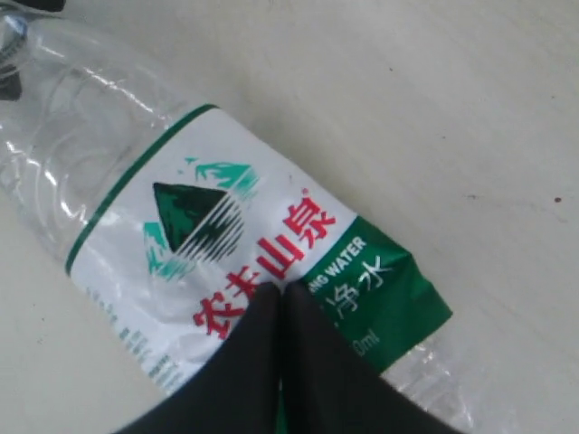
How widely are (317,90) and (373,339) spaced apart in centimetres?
7.3

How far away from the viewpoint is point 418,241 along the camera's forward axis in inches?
5.12

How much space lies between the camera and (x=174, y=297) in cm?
11.8

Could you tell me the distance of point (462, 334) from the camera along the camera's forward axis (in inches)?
5.05

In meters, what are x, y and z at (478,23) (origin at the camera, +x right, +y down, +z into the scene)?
(0.051, -0.047, 0.121)

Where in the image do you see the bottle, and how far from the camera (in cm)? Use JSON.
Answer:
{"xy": [199, 208], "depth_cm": 11.9}

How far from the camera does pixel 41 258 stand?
17.4 centimetres

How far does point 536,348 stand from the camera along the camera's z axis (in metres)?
0.12

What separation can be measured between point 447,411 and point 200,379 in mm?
90

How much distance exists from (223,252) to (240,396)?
52 millimetres

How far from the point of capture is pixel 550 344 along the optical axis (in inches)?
4.78

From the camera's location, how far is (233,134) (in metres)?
0.13

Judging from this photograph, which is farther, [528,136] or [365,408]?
[528,136]

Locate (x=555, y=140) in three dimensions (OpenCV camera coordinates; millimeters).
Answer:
(70, -15, 118)

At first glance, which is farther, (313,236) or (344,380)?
(313,236)

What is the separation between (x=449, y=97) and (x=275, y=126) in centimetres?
5.2

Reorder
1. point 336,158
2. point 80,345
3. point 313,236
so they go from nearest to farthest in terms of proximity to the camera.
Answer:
point 313,236 < point 336,158 < point 80,345

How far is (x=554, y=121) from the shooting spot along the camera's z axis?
117 mm
